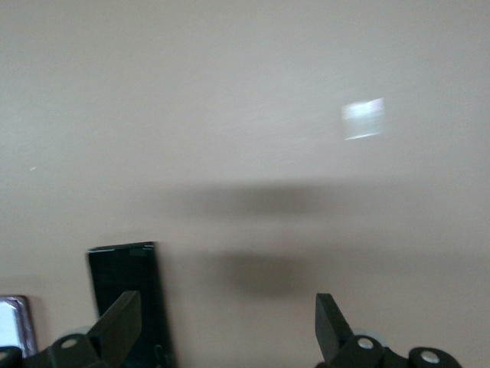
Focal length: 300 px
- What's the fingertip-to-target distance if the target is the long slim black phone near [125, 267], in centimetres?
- Estimated at 17.3 centimetres.
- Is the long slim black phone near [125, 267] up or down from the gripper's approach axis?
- The gripper should go down.
